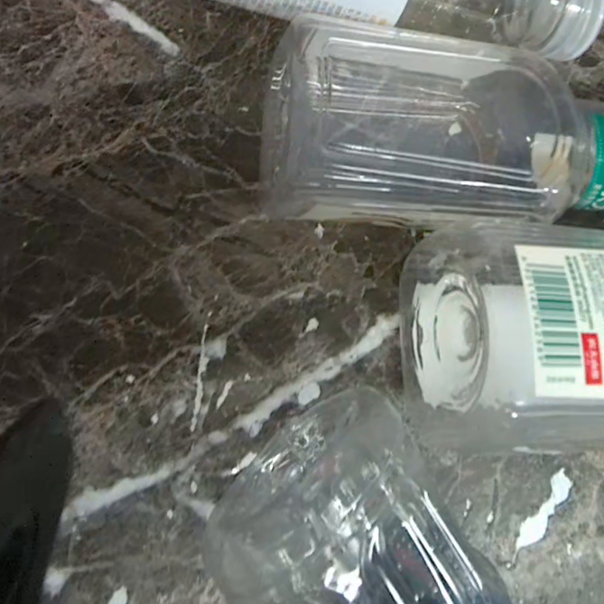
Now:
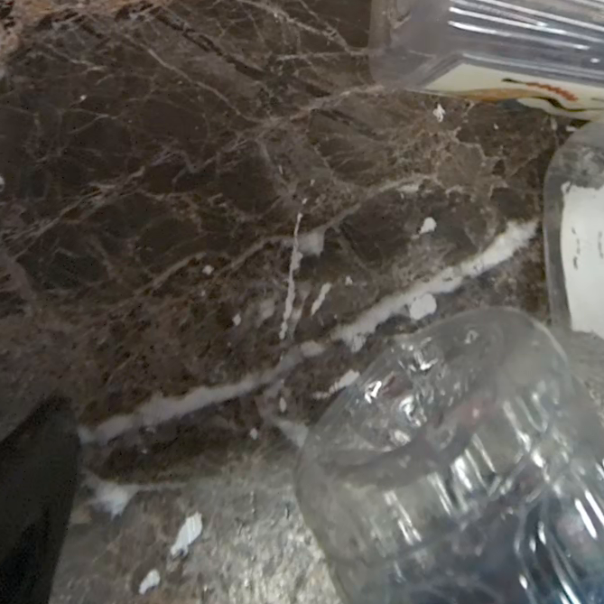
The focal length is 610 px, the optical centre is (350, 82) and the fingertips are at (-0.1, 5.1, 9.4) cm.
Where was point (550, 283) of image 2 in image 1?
[408, 364]
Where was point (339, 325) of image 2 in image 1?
[239, 415]
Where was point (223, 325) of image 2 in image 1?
[143, 424]
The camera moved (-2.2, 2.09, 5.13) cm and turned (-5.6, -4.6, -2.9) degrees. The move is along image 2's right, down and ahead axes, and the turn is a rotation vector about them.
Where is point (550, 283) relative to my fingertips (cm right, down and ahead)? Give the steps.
Match in image 1: (408, 364)
Lens distortion: small
With the camera's turn undone = (408, 364) rotated by (5.6, 4.6, 2.9) degrees = (442, 301)
Parallax in x = 442 - 550 = -108 px
Pixels from centre = 442 - 350 = 92 px
Depth = (focal length × move right - pixels from centre × move ahead) / parallax = (610 × (-2.2) - 92 × 5.13) / (-108) = (-1342 - 471.96) / (-108) = -1813.96 / (-108) = 16.8 cm
Right of the camera ≈ 5.5 cm
Down from the camera ≈ 5.2 cm
Offset = (right, down, depth) - fingertips = (5.5, 5.2, 16.8) - (-0.1, 5.1, 9.4) = (5.6, 0.1, 7.4) cm
Between the fingers? no
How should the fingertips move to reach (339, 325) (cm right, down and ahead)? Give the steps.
Match in image 1: (239, 415)
Lens distortion: small
With the camera's turn undone = (239, 415) rotated by (5.6, 4.6, 2.9) degrees = (279, 334)
Parallax in x = 279 - 339 = -60 px
Pixels from centre = 279 - 350 = -71 px
Depth = (focal length × move right - pixels from centre × move ahead) / parallax = (610 × (-2.2) - (-71) × 5.13) / (-60) = (-1342 - (-364.23)) / (-60) = -977.77 / (-60) = 16.3 cm
Right of the camera ≈ -0.3 cm
Down from the camera ≈ 6.1 cm
Offset = (right, down, depth) - fingertips = (-0.3, 6.1, 16.3) - (-0.1, 5.1, 9.4) = (-0.2, 1.0, 6.9) cm
Between the fingers? no
